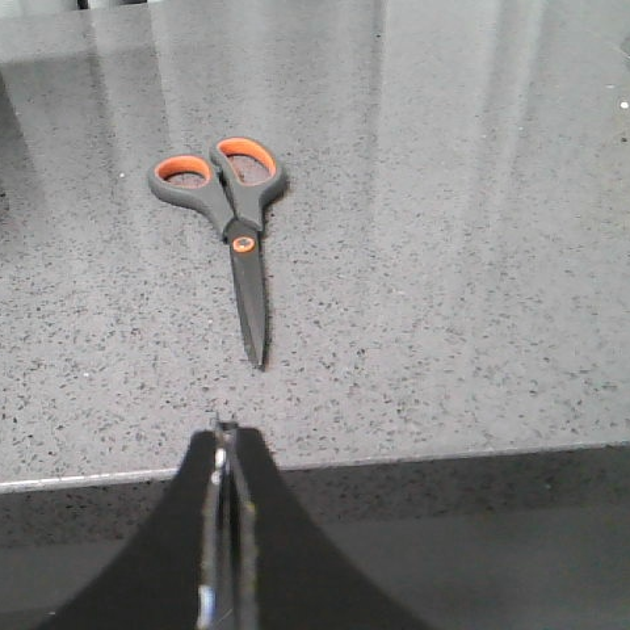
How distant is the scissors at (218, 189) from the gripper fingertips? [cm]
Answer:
27
